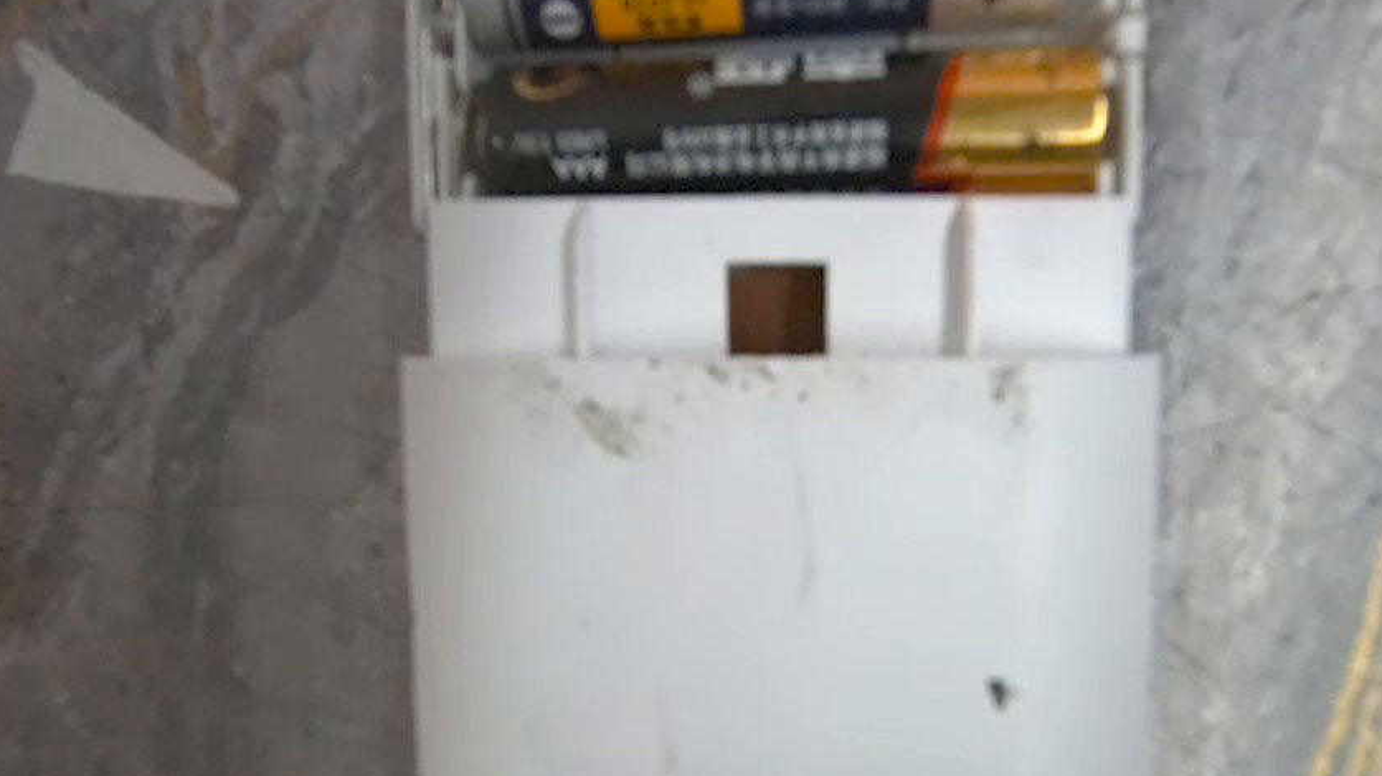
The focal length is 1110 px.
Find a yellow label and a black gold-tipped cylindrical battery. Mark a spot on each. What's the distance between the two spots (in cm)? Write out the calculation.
Yellow label: pixel (684, 12), depth ≈ 7.8 cm
Black gold-tipped cylindrical battery: pixel (783, 121), depth ≈ 7.7 cm
Gap across the image ≈ 1.0 cm
Depth gap = 7.8 - 7.7 = 0.1 cm
Distance = sqrt(gap across the image^2 + depth gap^2) = sqrt(1.0^2 + 0.1^2) = 1.0 cm
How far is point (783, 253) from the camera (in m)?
0.08
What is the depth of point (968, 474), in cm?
7.5
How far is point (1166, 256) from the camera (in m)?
0.09
